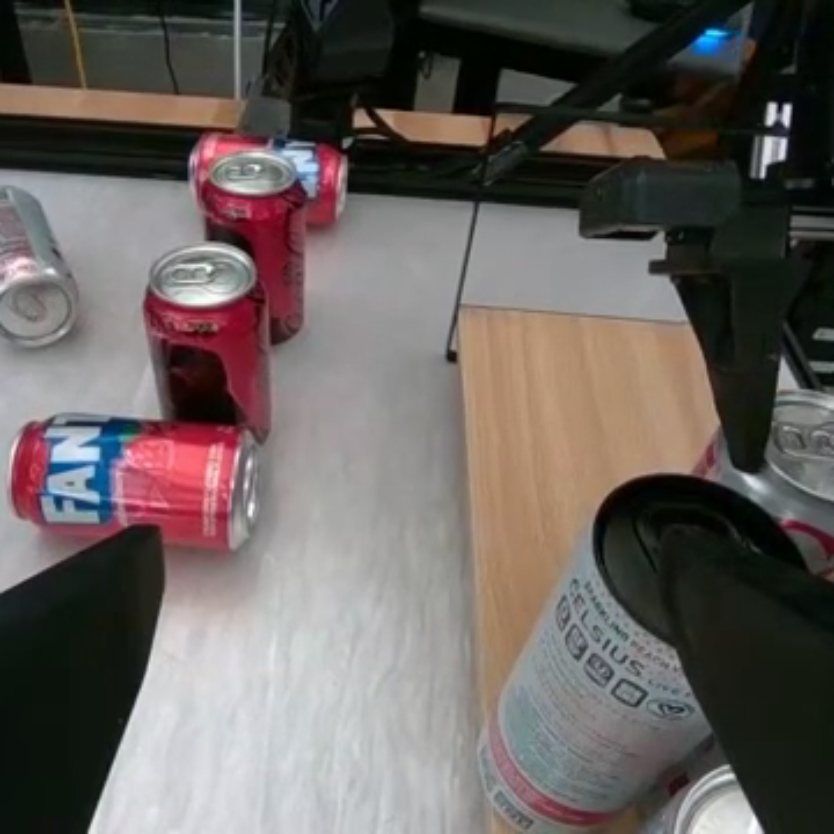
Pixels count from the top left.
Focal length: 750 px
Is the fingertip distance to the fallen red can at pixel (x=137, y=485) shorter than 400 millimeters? Yes
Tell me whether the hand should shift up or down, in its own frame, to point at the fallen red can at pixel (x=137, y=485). Down
